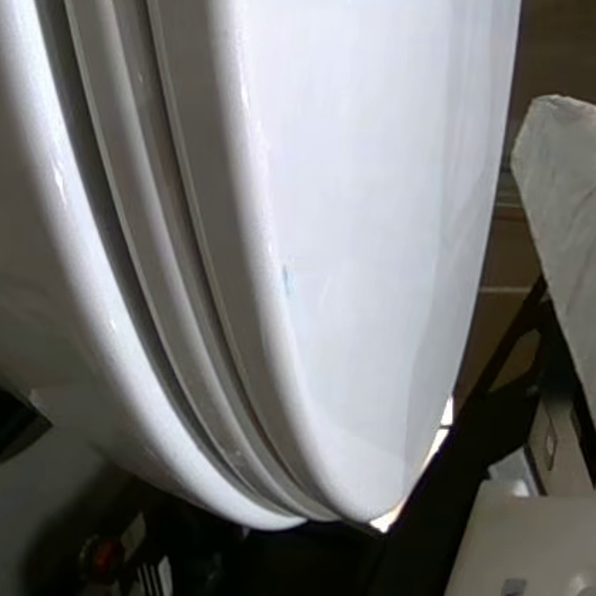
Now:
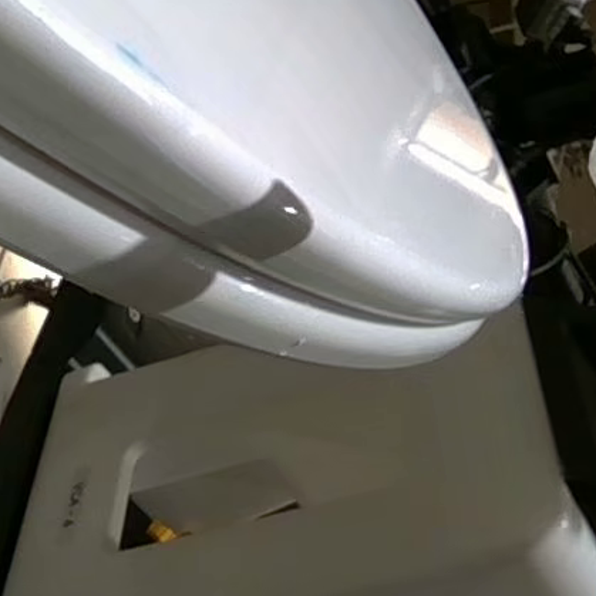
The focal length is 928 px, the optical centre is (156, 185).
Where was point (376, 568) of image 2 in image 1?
out of view
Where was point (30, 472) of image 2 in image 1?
[454, 554]
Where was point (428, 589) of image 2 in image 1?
out of view
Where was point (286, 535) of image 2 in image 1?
out of view
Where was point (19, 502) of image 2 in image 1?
[442, 579]
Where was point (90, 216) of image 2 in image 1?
moved
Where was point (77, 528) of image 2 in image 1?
out of view
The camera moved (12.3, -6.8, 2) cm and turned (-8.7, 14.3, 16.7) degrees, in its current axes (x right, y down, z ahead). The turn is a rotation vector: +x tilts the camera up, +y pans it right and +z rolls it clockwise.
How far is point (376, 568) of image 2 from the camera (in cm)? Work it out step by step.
In image 1: out of view, so can't triangulate
Depth ≈ 32.2 cm
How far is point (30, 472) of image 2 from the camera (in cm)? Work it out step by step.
In image 1: (454, 554)
Lens distortion: small
Without the rotation = (454, 554) rotated by (8.7, -14.3, -16.7) degrees = (273, 326)
Parallax in x = 273 - 30 = 243 px
Pixels from centre = 273 - 156 = 117 px
Depth = (focal length × move right - pixels from centre × move ahead) / parallax = (928 × 12.3 - 117 × 2) / 243 = (11414.4 - 234) / 243 = 11180.4 / 243 = 46.0 cm
